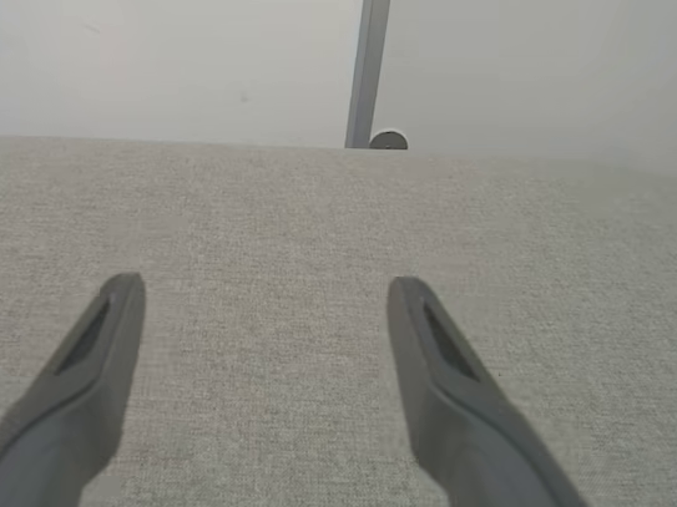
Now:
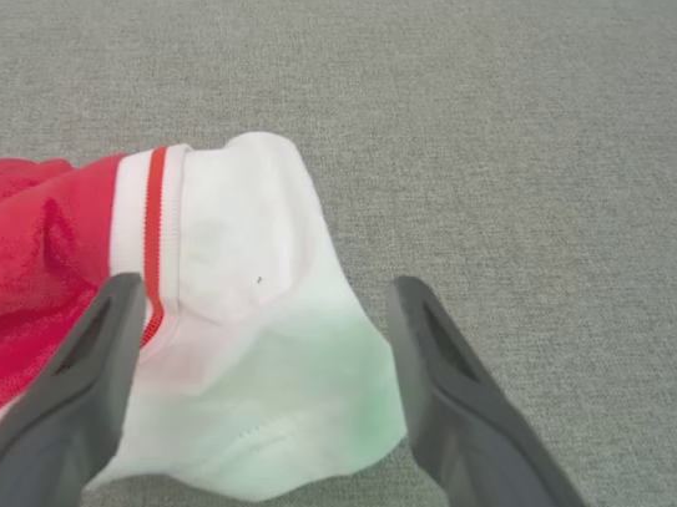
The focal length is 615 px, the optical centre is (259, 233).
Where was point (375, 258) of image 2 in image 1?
hidden
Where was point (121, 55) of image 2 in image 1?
[225, 211]
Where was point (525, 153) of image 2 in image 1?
[585, 316]
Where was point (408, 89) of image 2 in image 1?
[475, 255]
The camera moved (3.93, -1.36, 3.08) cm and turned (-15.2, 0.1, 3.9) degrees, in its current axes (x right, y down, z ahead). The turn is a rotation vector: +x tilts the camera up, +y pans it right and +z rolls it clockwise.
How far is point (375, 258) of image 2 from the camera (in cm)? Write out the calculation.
In image 1: hidden, so can't triangulate
Estimated depth ≈ 19.7 cm
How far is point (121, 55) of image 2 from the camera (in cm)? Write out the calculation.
In image 1: (225, 211)
Lens distortion: small
Corrected for the turn = (225, 211) rotated by (15.2, -0.1, -3.9) degrees = (215, 45)
Disparity in x = 215 - 121 = 94 px
Pixels from centre = 215 - 259 = -44 px
Depth = (focal length × move right - pixels from centre × move ahead) / disparity = (615 × 3.93 - (-44) × 3.08) / 94 = (2416.95 - (-135.52)) / 94 = 2552.47 / 94 = 27.2 cm
